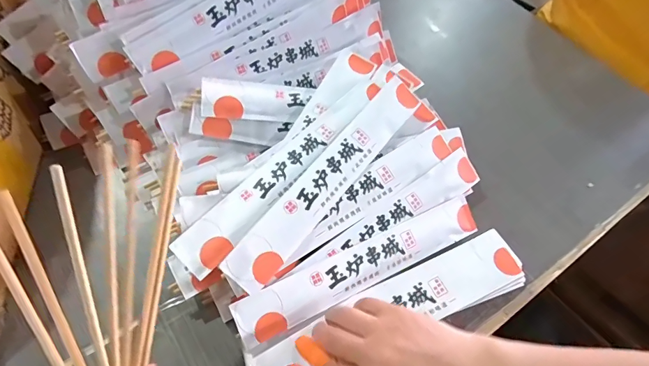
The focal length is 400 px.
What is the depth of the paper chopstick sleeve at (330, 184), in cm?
41.1
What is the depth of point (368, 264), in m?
0.402
